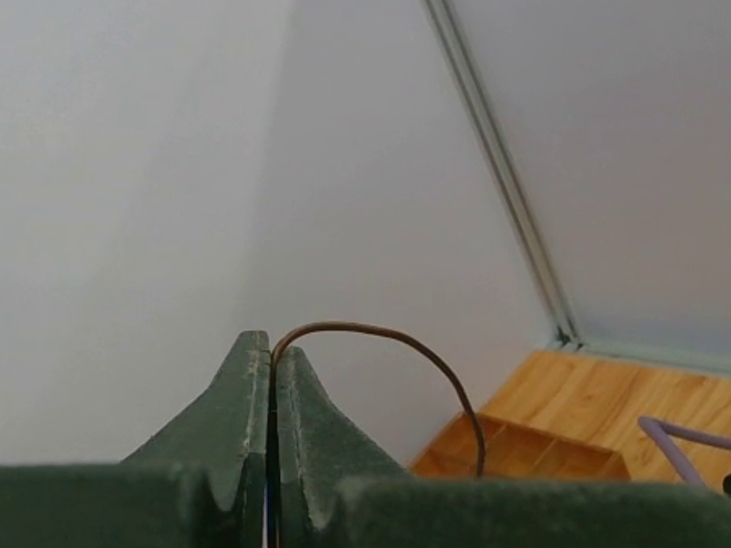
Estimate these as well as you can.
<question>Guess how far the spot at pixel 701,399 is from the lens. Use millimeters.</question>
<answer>999 millimeters</answer>
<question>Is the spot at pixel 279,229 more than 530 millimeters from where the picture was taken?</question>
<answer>yes</answer>
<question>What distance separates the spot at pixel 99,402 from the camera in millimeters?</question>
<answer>753 millimeters</answer>
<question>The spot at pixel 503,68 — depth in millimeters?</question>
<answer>1054 millimeters</answer>
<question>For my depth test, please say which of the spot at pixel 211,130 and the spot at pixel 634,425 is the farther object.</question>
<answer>the spot at pixel 634,425</answer>
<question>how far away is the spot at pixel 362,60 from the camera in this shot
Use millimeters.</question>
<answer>965 millimeters</answer>
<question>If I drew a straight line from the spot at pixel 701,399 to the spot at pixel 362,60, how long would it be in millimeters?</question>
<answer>646 millimeters</answer>
